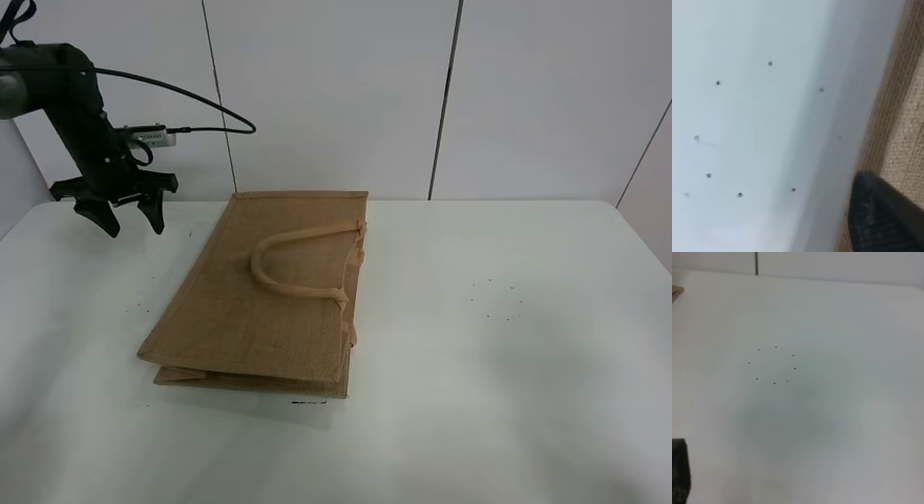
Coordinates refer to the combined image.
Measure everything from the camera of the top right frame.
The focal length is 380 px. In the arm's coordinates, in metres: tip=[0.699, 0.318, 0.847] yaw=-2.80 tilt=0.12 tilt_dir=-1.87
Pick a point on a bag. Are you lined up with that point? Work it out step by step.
Bag: at (916, 118)
Going straight down, the gripper lands at: (734, 101)
Offset right in the picture ≈ 0.087 m
Offset up in the picture ≈ 0.003 m
Picture right, in the arm's axes = (cos(yaw), sin(yaw)) = (cos(-2.80), sin(-2.80)) = (-0.942, -0.335)
Picture up, in the arm's axes = (-sin(yaw), cos(yaw)) = (0.335, -0.942)
Move = offset right · picture right + offset up · picture up = 0.087 · (-0.942, -0.335) + 0.003 · (0.335, -0.942) = (-0.081, -0.032) m
New position = tip + move = (0.699, 0.318) + (-0.081, -0.032) = (0.618, 0.286) m
Distance to move = √((-0.081)² + (-0.032)²) = 0.087 m
Lined up (within 0.02 m)? 0.087 ≥ 0.02, so no
